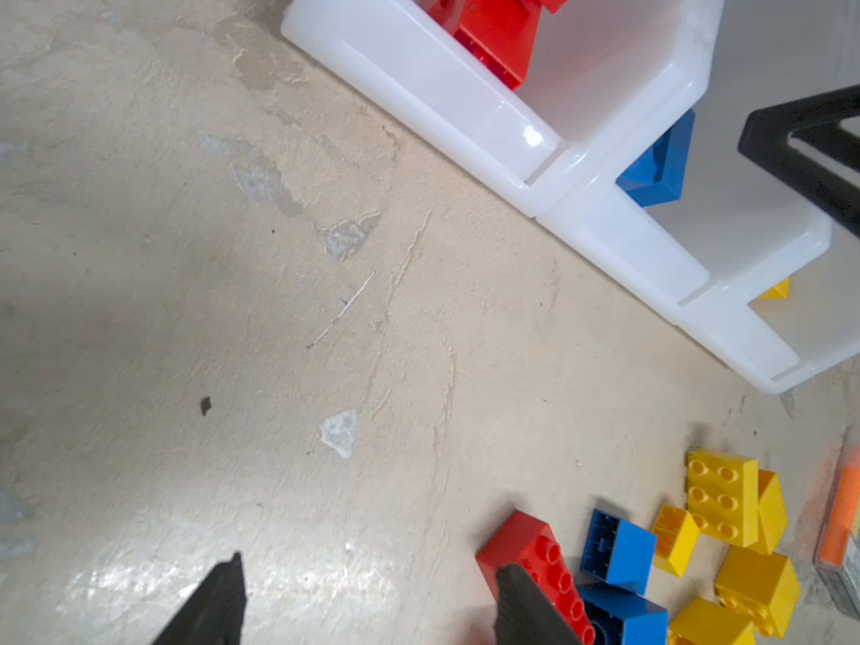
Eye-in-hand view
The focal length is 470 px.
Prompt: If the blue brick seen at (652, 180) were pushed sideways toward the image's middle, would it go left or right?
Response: left

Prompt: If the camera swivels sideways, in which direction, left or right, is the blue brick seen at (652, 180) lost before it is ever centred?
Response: left

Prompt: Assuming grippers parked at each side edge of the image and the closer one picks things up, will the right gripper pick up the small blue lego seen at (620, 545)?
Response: yes

